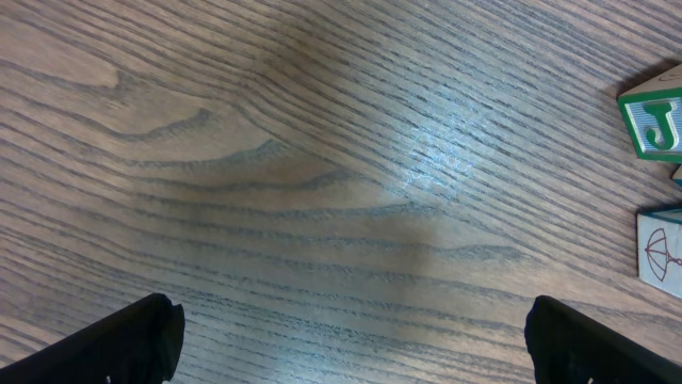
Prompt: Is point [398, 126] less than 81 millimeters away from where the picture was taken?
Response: no

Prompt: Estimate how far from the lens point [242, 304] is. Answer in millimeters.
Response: 155

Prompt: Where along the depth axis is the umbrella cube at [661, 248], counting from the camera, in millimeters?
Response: 140

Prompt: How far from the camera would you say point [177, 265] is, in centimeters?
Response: 15.2

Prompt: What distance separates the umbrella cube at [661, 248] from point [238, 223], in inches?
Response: 6.9

